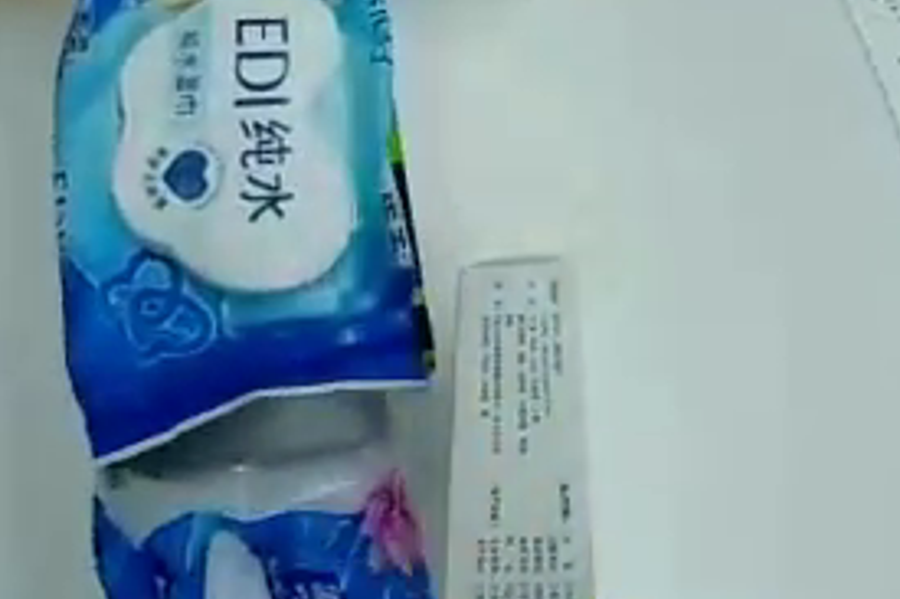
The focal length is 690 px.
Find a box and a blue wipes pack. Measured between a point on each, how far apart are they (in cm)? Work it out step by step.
Box: pixel (522, 597), depth ≈ 11.3 cm
Blue wipes pack: pixel (237, 247), depth ≈ 18.3 cm
Gap across the image ≈ 10.5 cm
Depth gap = 18.3 - 11.3 = 7.0 cm
Straight-line distance = √(gap across the image² + depth gap²) = √(10.5² + 7.0²) = 12.6 cm
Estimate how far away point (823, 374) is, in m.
0.254
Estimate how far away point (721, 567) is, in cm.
23.0
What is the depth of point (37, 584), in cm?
18.4
